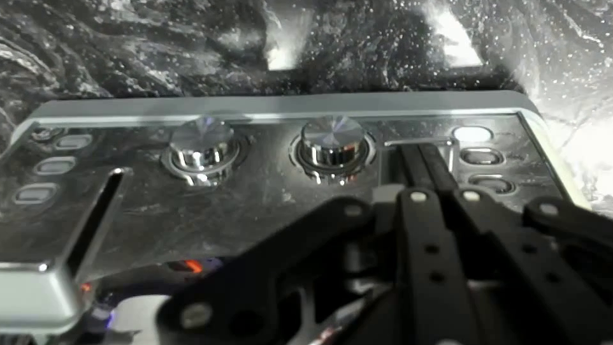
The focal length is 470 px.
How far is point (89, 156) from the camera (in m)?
0.207
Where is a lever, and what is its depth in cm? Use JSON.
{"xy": [17, 293], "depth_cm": 12.9}
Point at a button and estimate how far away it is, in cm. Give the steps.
Pixel: (471, 135)
Opposite edges: (453, 134), (492, 134)
Size in pixels = 492 − 453 = 39 px
Actual size ≈ 1.7 cm
Depth = focal length × actual size / size in pixels = 470 × 1.7 / 39 = 20.5 cm
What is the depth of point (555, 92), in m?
0.255
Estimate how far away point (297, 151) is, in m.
0.204
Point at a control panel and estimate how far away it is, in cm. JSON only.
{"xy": [250, 208], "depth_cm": 18.2}
